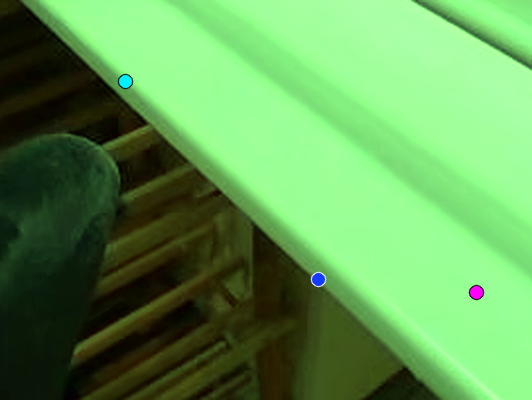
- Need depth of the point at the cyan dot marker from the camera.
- The point at the cyan dot marker has a depth from the camera of 16.1 centimeters.
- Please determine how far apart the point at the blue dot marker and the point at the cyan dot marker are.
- Straight-line distance, the point at the blue dot marker to the point at the cyan dot marker: 6.2 centimeters.
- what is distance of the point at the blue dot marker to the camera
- The point at the blue dot marker sits 12.6 centimeters from the camera.
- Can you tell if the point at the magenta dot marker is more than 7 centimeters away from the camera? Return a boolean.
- true
